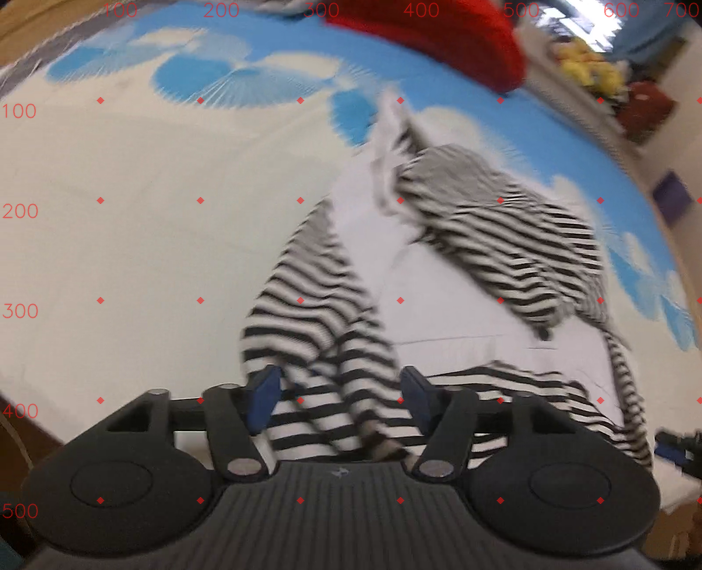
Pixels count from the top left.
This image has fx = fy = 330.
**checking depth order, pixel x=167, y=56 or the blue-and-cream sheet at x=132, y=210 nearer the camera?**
the blue-and-cream sheet at x=132, y=210

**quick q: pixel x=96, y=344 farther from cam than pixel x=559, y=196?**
no

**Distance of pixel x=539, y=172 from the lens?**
about 54.6 centimetres

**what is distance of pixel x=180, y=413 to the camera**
about 8.0 centimetres

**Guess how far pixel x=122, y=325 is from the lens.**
about 21.6 centimetres

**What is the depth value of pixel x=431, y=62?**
about 67.9 centimetres

